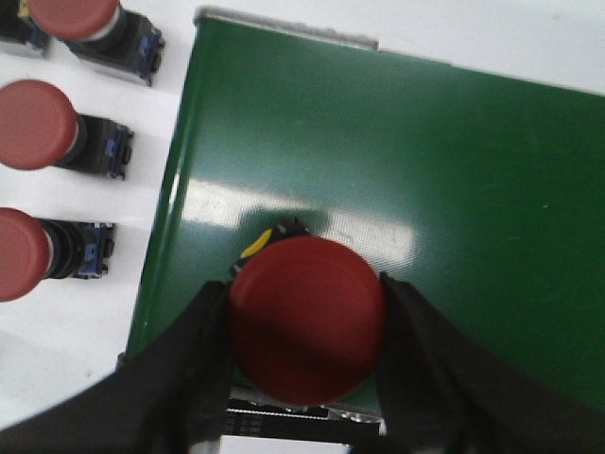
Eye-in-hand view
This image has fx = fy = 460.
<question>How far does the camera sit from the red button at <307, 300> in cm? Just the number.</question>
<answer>10.9</answer>
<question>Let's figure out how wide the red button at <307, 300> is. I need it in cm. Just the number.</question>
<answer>3.7</answer>
